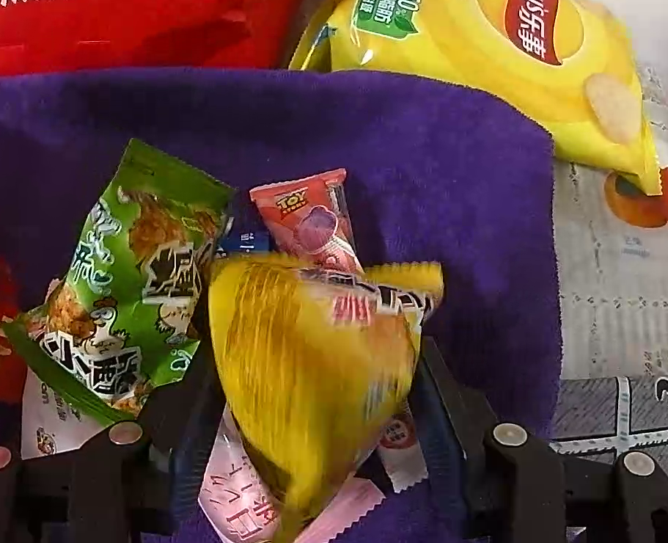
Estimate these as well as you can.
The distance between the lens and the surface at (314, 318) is 0.091 m.
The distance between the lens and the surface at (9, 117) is 0.183 m.
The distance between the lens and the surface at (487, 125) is 0.158 m.
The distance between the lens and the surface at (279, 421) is 0.086 m.
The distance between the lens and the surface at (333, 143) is 0.180 m.
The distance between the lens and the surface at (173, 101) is 0.178 m.
